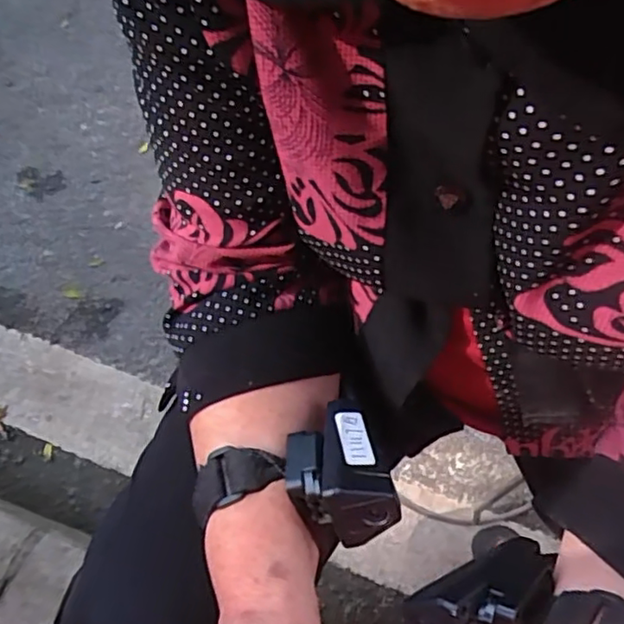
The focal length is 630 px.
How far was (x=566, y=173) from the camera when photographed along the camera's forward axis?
0.213 metres

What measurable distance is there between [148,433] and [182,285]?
28.15 inches

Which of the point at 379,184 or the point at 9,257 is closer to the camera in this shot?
the point at 379,184

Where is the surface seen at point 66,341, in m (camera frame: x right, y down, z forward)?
(-0.425, 0.052, 1.082)

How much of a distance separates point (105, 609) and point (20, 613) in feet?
2.018

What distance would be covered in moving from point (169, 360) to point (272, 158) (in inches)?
31.79

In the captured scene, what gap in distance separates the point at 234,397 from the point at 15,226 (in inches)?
40.58

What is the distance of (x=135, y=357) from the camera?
1.070 metres

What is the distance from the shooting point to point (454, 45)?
201mm

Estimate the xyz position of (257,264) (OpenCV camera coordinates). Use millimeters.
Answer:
(-30, -26, 349)

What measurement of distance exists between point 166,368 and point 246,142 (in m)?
0.806

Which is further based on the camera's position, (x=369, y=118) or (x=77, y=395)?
(x=77, y=395)

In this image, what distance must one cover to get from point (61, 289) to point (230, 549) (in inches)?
38.00

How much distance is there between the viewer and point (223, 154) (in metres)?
0.300

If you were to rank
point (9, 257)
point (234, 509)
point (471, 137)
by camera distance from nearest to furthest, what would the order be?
point (471, 137), point (234, 509), point (9, 257)

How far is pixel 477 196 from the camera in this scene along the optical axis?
26.7cm

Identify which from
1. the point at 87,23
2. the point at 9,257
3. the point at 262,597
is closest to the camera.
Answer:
the point at 262,597

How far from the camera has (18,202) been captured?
120.0 centimetres

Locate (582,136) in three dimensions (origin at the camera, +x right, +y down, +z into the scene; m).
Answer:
(0.086, -0.055, 0.198)

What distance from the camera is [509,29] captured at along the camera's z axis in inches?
6.99

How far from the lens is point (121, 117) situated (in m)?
1.291

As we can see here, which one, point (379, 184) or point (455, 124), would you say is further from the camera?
point (379, 184)

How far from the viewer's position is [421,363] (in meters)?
0.345
